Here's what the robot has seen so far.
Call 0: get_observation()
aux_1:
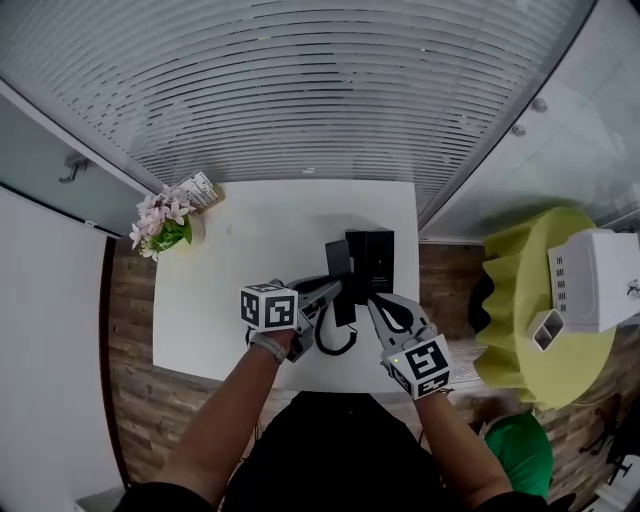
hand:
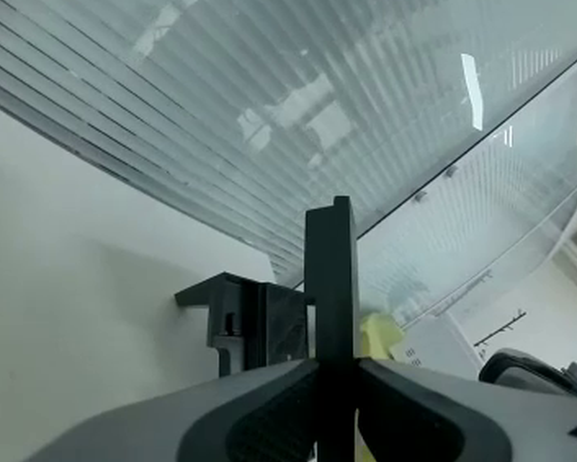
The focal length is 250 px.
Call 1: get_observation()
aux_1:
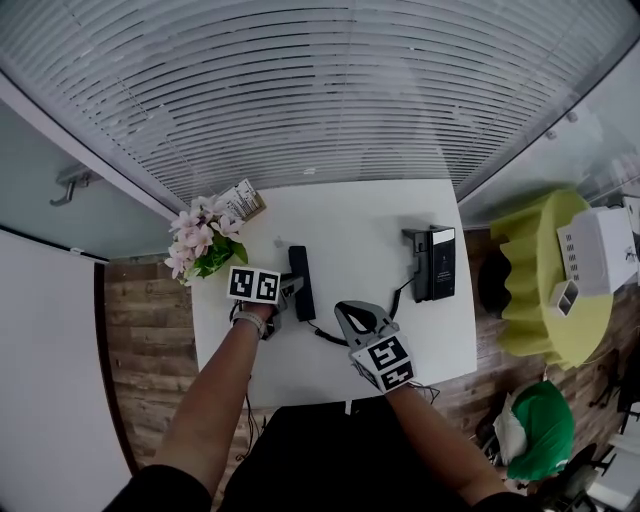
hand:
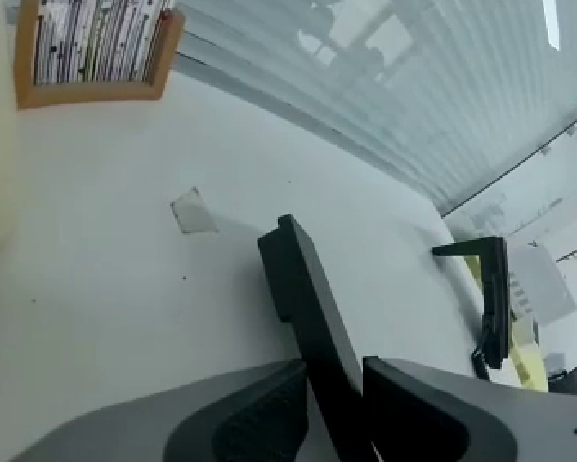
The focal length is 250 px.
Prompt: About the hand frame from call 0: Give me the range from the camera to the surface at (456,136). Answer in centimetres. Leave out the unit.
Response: 43.5

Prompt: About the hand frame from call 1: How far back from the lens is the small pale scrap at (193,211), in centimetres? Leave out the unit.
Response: 14.5

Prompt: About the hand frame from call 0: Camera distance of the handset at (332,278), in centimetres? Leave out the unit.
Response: 10.5

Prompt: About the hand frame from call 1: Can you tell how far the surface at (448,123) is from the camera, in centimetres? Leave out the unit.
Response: 36.0

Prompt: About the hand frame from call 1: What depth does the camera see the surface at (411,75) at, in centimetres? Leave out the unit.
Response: 27.4

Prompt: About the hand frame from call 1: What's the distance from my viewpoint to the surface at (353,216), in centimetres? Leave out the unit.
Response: 25.7

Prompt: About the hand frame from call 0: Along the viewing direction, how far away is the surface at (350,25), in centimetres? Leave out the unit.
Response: 26.9

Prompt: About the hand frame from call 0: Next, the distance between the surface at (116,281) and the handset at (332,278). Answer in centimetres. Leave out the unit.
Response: 23.7

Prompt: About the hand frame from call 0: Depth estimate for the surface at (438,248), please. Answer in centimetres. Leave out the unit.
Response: 74.5

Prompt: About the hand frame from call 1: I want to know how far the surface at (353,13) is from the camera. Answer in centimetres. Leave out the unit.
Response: 20.1

